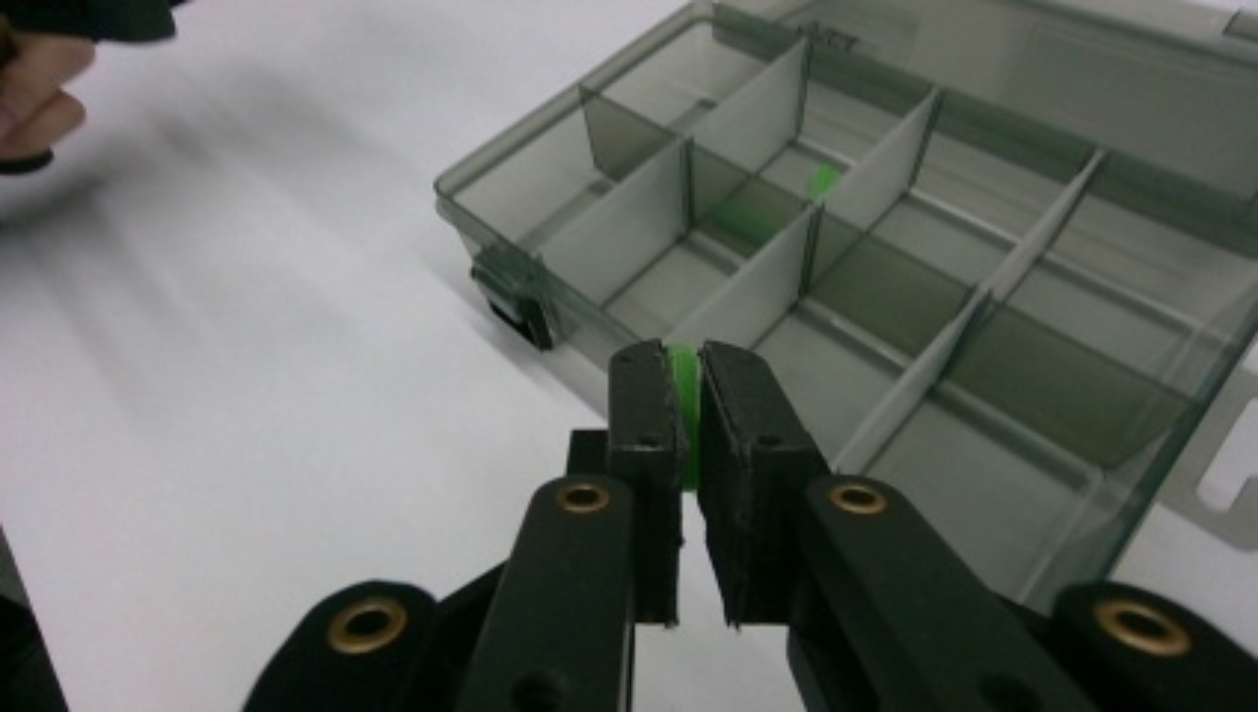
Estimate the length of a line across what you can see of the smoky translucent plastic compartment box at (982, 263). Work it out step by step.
Real span: about 19.4 cm
Edge pixels: (609, 61), (1214, 389)
Span in the image = sqrt((1214 - 609)^2 + (389 - 61)^2) = 688 px
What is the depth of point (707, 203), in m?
0.21
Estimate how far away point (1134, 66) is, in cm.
24.6
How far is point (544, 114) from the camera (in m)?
0.21
